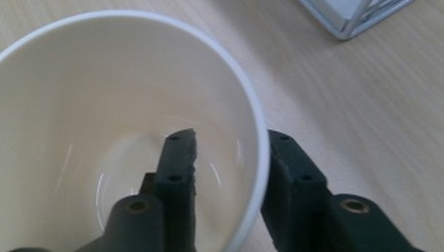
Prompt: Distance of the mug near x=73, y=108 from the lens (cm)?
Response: About 12 cm.

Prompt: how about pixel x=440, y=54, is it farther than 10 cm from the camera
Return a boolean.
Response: true

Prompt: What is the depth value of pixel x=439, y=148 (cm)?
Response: Roughly 17 cm.

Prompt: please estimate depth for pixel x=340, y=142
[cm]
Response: Somewhere near 17 cm.

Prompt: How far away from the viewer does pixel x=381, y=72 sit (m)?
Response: Close to 0.19 m.

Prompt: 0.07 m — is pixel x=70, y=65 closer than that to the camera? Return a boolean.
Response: false

